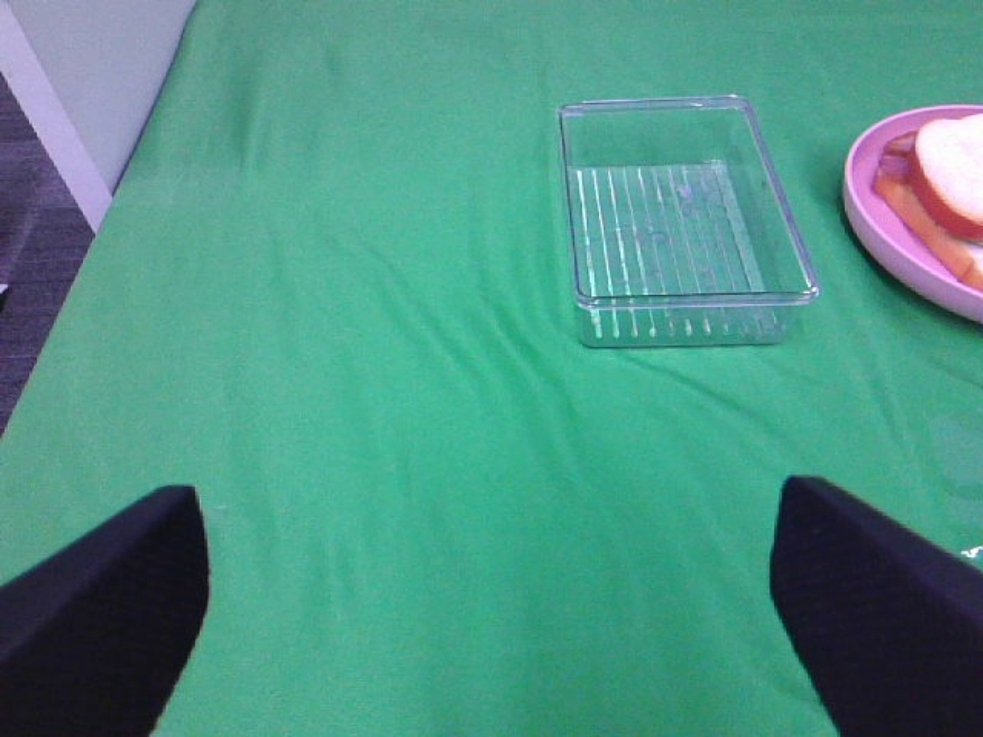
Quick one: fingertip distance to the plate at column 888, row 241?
roughly 42.8 centimetres
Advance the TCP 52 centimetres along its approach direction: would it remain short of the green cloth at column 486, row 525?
No.
